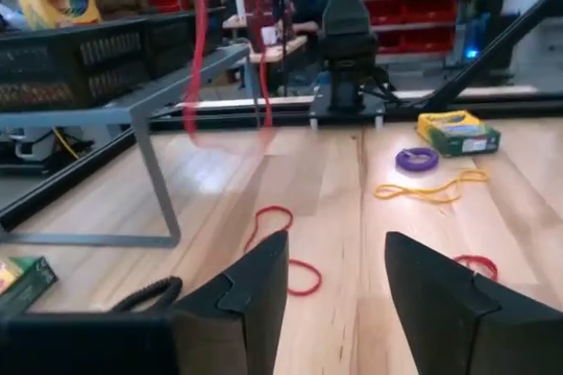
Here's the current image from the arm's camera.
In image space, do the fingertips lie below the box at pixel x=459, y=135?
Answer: Yes
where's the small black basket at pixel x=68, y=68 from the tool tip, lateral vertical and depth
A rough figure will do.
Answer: Left: 181 millimetres, up: 56 millimetres, forward: 156 millimetres
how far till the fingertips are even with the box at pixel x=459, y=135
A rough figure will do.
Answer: 327 millimetres
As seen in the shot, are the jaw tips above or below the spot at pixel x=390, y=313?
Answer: Above
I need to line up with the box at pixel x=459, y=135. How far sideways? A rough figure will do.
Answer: Right: 179 millimetres
